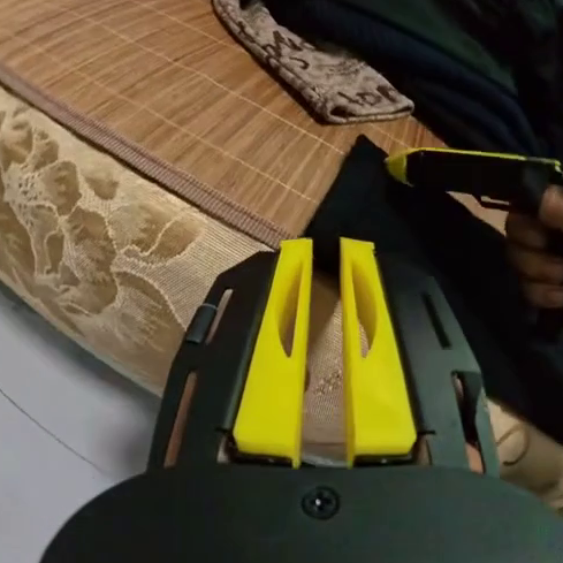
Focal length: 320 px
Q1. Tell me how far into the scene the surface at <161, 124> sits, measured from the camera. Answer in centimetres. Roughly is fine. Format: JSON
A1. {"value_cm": 28}

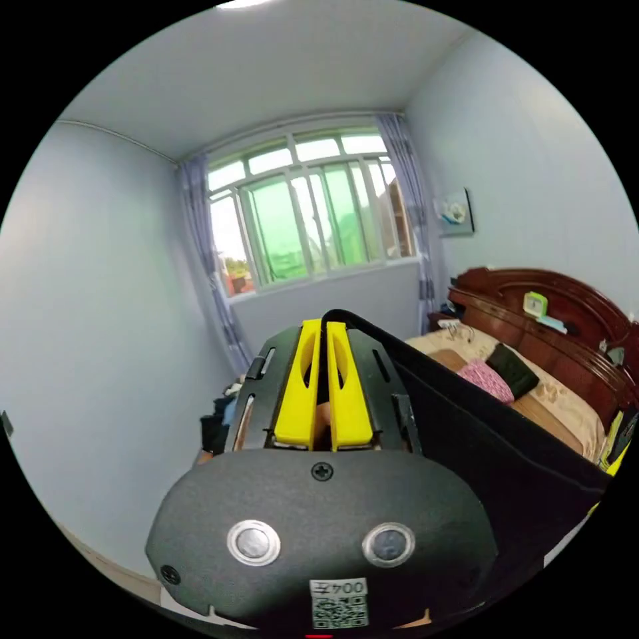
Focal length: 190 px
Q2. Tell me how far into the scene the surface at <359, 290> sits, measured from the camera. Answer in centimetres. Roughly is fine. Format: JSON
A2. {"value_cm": 325}

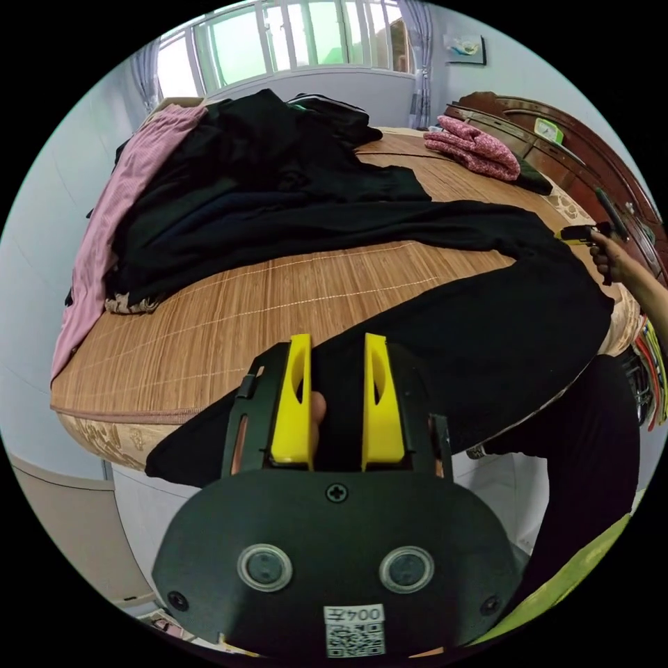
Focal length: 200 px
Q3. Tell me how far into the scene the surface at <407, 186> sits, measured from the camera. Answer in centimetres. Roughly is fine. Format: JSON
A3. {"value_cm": 46}

